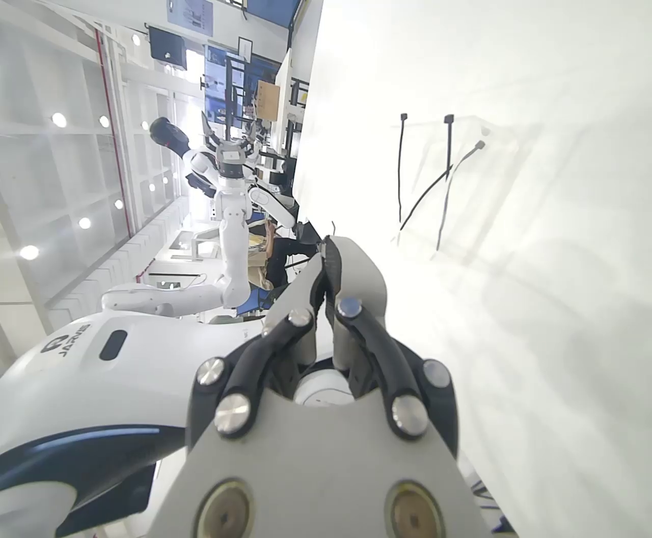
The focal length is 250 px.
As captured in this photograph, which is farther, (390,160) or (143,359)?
(143,359)

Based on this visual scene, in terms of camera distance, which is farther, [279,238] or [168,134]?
[279,238]

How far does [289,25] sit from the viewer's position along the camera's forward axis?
3667 millimetres

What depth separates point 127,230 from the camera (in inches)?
201.50

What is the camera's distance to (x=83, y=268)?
4.339m

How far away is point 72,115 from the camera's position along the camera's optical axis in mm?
3760

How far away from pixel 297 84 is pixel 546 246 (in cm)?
248.8

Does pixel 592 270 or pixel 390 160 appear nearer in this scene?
pixel 592 270

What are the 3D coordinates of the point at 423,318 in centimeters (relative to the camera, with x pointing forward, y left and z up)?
(21.2, -8.7, -5.6)

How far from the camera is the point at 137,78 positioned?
4.220m

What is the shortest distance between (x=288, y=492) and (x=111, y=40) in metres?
6.445

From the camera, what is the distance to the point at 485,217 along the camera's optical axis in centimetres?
16.6

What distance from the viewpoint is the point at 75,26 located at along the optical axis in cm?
347.7

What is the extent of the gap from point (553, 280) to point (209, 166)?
2.025m

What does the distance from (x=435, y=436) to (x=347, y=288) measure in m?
0.054

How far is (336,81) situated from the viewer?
47.1 cm

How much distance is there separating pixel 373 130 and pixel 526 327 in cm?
29.0

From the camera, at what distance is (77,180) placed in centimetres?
401.4

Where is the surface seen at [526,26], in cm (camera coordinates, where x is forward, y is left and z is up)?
(14.7, -12.7, 14.8)

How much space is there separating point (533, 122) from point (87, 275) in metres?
6.375

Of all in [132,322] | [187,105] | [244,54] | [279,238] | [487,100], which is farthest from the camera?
[187,105]

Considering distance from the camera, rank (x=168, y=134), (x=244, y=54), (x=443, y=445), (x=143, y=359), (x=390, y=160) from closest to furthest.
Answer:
(x=443, y=445) → (x=390, y=160) → (x=143, y=359) → (x=168, y=134) → (x=244, y=54)

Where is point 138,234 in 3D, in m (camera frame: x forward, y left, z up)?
(5.167, 4.349, 0.508)
